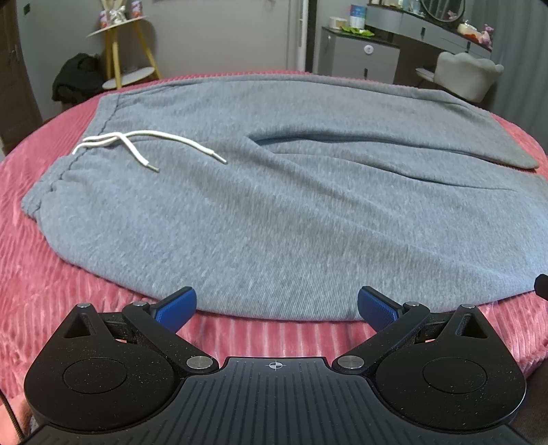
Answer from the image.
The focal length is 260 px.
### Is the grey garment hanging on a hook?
No, it's lying flat.

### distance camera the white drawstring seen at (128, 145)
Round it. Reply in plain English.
The white drawstring seen at (128, 145) sits 29 cm from the camera.

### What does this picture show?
A grey garment with a white drawstring is spread out on a red and white surface, with black gripper parts with blue tips in the foreground and furniture in the background.

